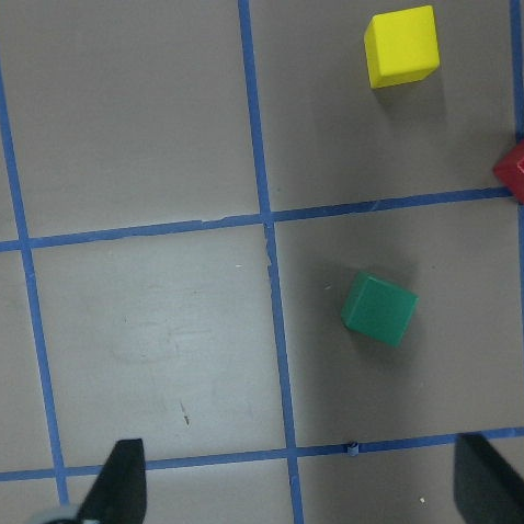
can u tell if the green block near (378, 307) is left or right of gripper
Right.

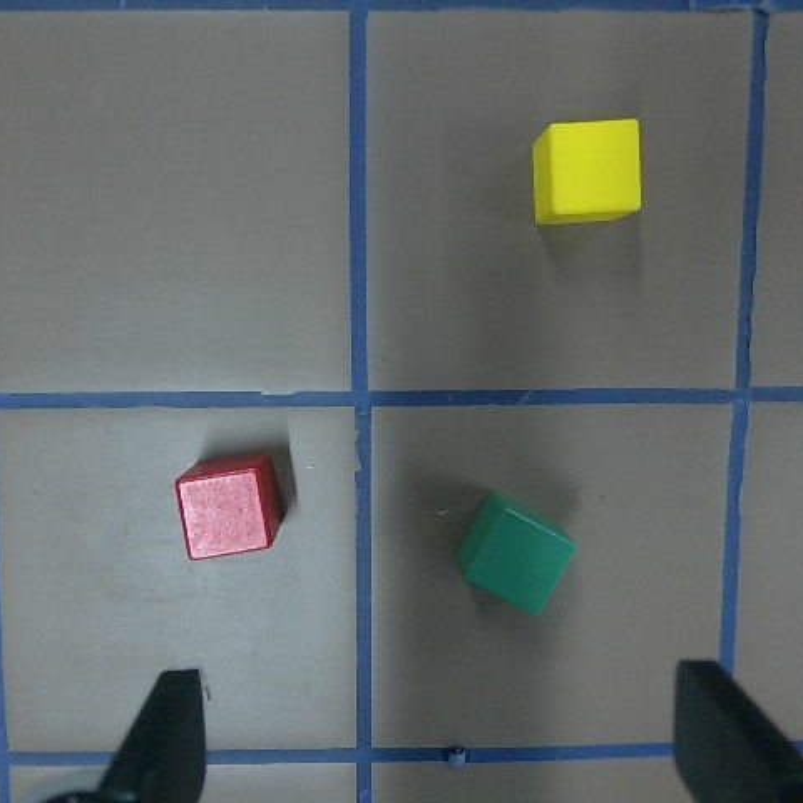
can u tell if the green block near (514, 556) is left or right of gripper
Right.

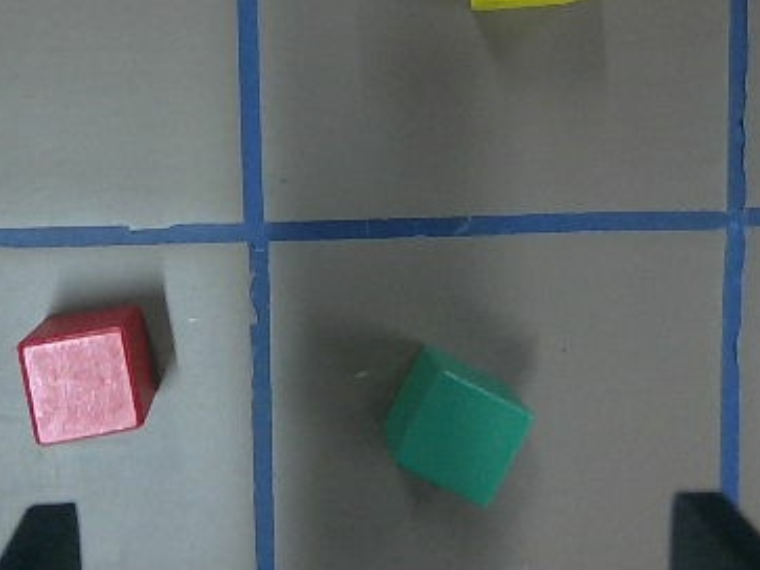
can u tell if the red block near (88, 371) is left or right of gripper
Left.

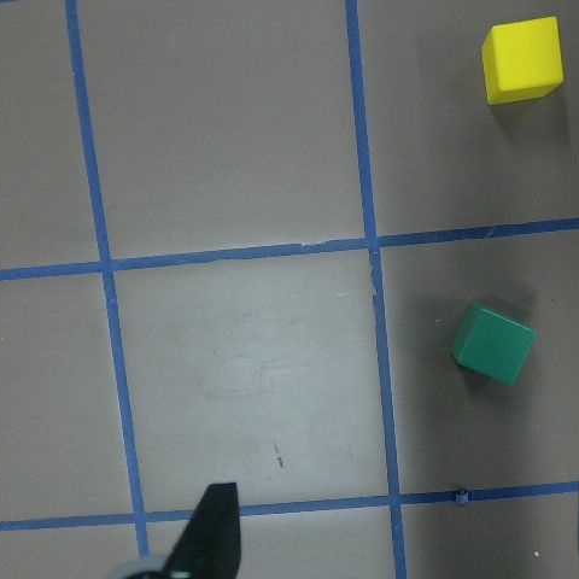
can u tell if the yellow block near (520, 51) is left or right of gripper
Right.

